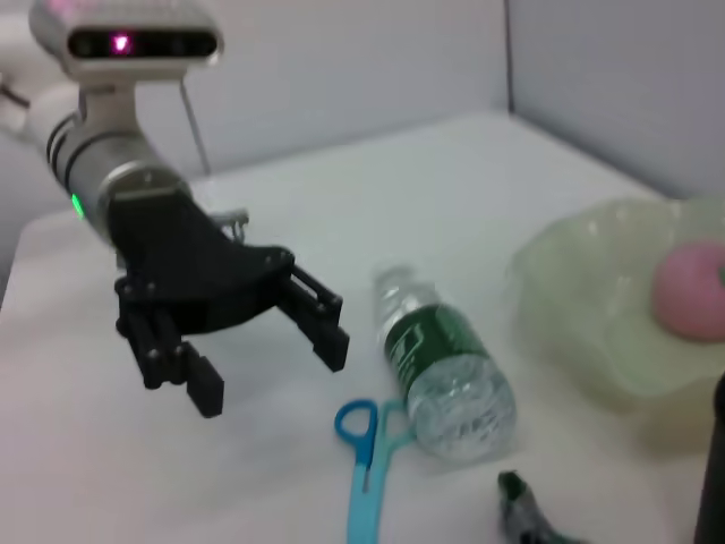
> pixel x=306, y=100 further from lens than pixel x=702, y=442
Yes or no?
Yes.
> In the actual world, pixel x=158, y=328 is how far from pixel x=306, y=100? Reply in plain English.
The distance is about 58.6 centimeters.
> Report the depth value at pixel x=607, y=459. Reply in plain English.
Around 38.4 centimeters.
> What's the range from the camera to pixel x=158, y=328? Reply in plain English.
30.1 centimeters from the camera.
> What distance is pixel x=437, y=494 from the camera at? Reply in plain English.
It's roughly 37.9 centimeters from the lens.
